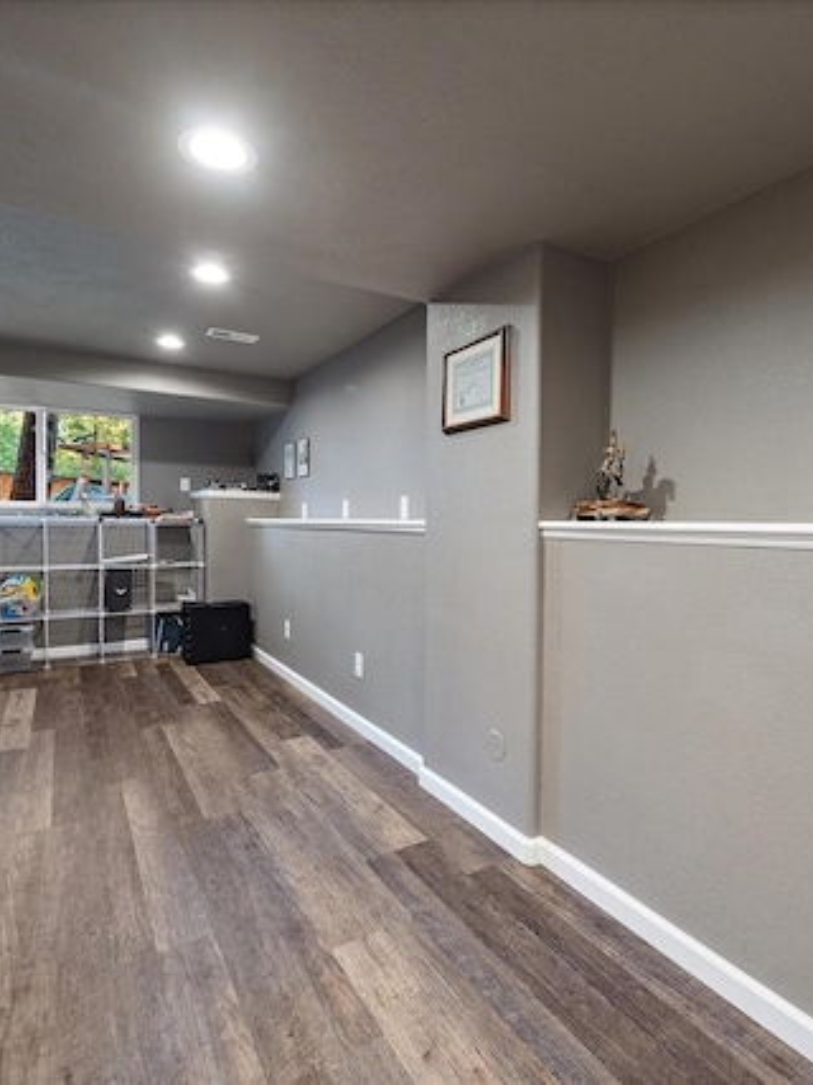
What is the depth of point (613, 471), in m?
1.901
